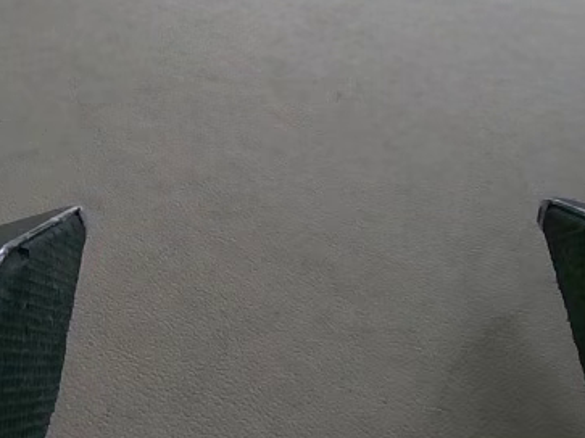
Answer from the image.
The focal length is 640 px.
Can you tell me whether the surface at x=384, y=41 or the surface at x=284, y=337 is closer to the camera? surface at x=284, y=337
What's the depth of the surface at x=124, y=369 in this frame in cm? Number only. 10.1
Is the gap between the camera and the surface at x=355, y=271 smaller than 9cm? no
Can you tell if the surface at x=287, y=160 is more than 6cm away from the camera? yes
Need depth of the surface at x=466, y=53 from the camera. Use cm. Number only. 16.3
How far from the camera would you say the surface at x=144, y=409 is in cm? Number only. 9.8
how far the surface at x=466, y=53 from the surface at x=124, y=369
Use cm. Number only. 11.5
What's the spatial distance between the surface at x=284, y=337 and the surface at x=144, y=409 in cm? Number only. 2.5
